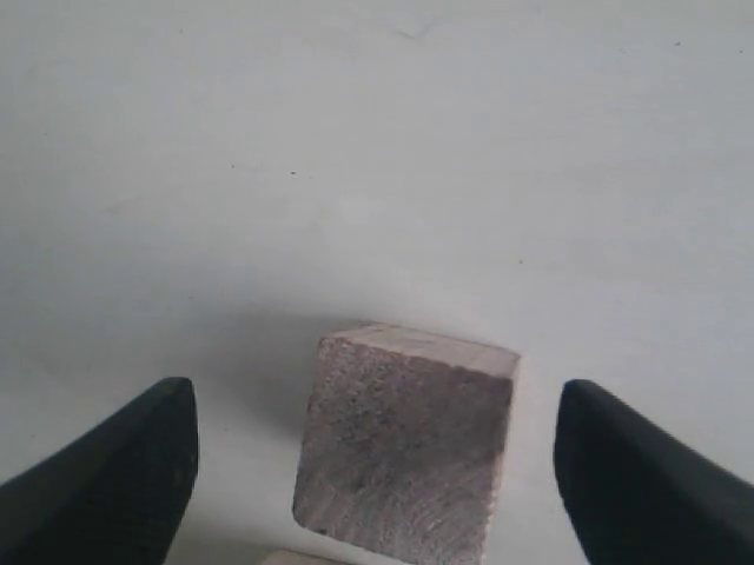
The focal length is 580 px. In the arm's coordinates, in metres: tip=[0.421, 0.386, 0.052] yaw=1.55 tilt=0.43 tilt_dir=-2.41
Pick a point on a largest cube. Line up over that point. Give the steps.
Largest cube: pixel (398, 477)
Going straight down, the gripper lands at: (396, 388)
Gap right in the picture ≈ 0.001 m
Gap up in the picture ≈ -0.021 m
Picture right, in the arm's axes = (cos(yaw), sin(yaw)) = (cos(1.55), sin(1.55)) = (0.021, 1.000)
Picture up, in the arm's axes = (-sin(yaw), cos(yaw)) = (-1.000, 0.021)
Move = gap right × picture right + gap up × picture up = 0.001 × (0.021, 1.000) + (-0.021) × (-1.000, 0.021) = (0.021, 0.001) m
New position = tip + move = (0.421, 0.386) + (0.021, 0.001) = (0.442, 0.387) m
Distance to move = √(0.021² + 0.001²) = 0.021 m
Lined up to begin with (within 0.02 m)? 0.021 ≥ 0.02, so no
